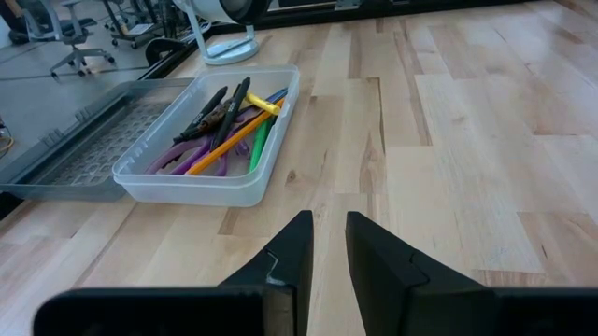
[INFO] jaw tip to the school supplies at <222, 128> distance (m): 0.223
